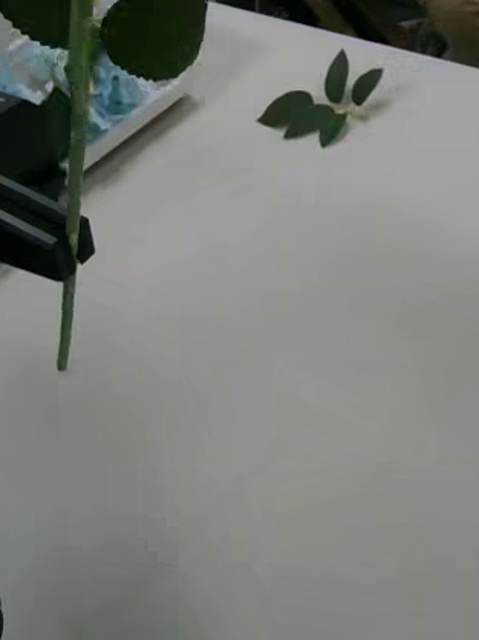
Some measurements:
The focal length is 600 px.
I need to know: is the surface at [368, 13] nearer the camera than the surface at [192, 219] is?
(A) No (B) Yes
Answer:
(A)
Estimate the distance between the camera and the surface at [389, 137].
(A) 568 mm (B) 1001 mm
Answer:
(A)
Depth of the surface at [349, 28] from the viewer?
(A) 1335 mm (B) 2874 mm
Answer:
(A)
